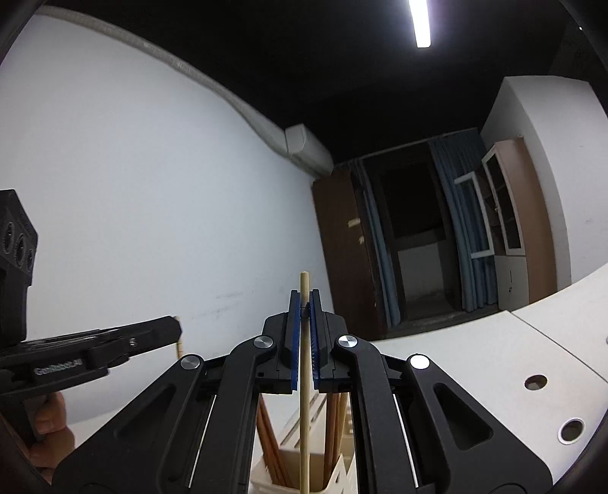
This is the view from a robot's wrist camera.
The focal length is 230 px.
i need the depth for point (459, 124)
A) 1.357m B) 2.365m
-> B)
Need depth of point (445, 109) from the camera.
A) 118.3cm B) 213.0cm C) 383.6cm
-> B)
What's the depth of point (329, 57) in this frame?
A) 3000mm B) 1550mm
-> B)
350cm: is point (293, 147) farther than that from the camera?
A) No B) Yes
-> A)
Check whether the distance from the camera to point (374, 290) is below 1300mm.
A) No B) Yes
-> A)
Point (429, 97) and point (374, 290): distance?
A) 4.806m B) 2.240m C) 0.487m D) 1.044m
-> B)
